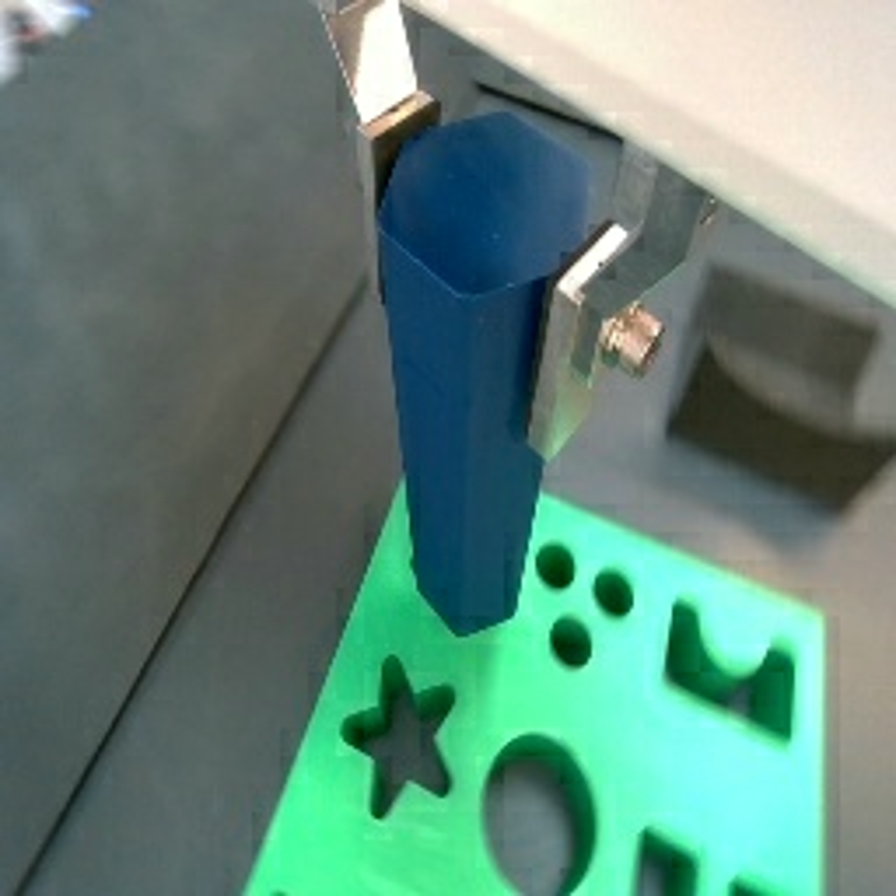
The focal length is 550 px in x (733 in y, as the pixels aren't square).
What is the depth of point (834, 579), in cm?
34.2
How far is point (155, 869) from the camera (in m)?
0.283
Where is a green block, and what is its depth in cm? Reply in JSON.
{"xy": [677, 698], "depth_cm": 26.7}
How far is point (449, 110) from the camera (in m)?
0.528
